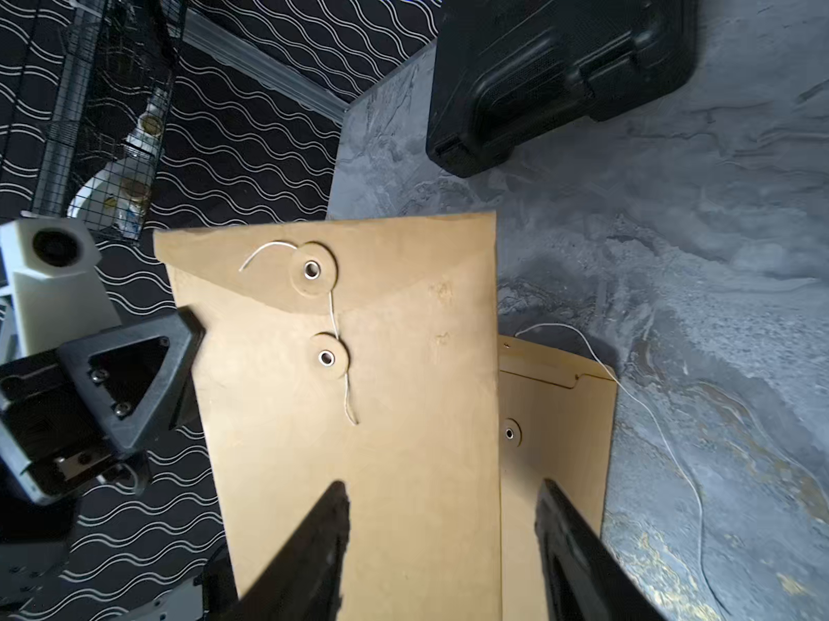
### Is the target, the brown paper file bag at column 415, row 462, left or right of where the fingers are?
Left

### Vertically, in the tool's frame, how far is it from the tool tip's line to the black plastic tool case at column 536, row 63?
Up 12.6 cm

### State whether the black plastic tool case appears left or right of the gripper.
Right

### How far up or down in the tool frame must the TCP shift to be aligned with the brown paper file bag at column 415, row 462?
Down 6.9 cm

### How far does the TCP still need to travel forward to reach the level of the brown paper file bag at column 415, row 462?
Approximately 7.1 cm

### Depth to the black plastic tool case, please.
Approximately 28.7 cm

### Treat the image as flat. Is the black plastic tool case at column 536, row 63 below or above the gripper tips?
Above

